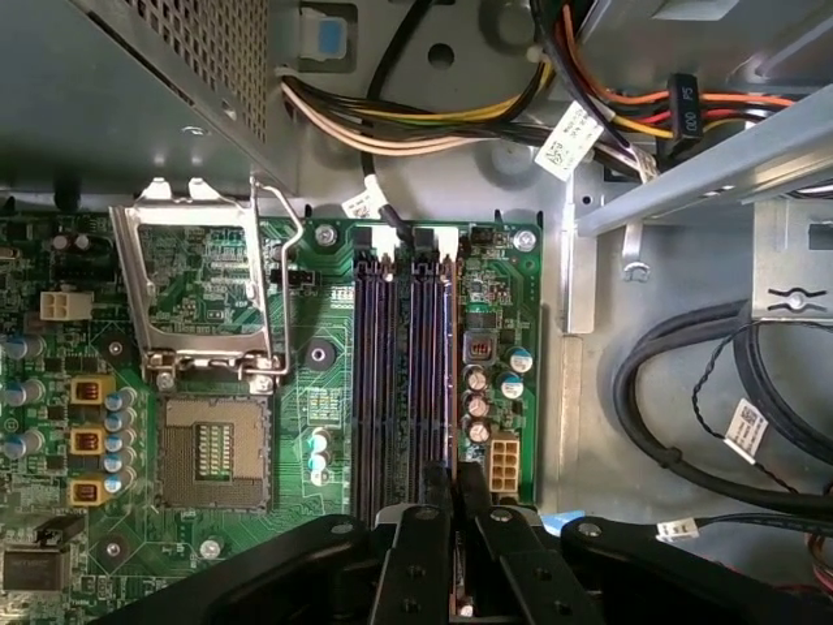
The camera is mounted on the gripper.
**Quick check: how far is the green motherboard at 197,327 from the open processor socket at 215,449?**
45 mm

